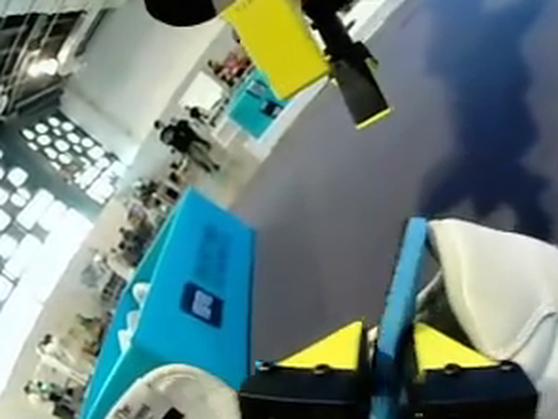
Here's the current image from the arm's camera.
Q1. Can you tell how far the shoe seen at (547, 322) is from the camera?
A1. Approx. 9.5 cm.

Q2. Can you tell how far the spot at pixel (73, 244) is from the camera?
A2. Approx. 762.4 cm.

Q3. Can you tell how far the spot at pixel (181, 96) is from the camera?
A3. Approx. 694.6 cm.

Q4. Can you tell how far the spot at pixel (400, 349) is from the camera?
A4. Approx. 10.2 cm.

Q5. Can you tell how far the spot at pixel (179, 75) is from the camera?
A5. Approx. 716.0 cm.

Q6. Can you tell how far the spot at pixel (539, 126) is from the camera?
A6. Approx. 25.2 cm.

